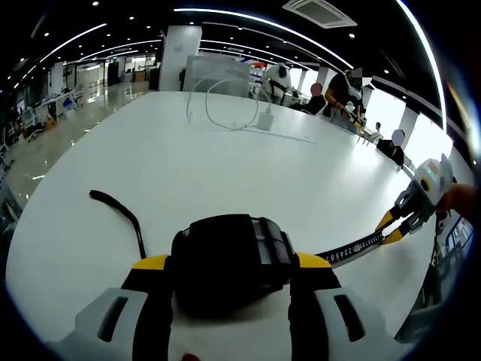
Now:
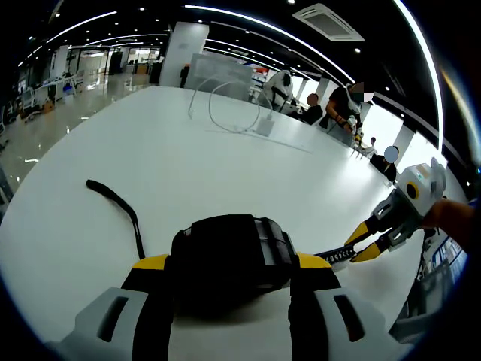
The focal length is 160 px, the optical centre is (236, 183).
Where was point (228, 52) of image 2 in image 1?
[224, 50]
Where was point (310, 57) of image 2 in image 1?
[307, 47]
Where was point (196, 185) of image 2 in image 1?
[196, 186]
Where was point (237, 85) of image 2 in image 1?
[236, 82]
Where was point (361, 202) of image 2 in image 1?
[369, 190]
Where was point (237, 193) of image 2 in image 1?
[238, 191]
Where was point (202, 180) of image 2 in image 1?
[202, 180]
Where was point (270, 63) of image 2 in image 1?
[268, 57]
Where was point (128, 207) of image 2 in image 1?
[129, 213]
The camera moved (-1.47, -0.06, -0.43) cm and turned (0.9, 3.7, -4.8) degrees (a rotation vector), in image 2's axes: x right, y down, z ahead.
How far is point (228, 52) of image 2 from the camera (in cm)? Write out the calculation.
Same point in image 1: (224, 50)
Lens distortion: too large to triangulate
Depth by eye: about 481.2 cm
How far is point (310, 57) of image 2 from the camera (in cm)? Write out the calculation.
Same point in image 1: (307, 47)
Lens distortion: too large to triangulate
Depth by eye: about 356.3 cm
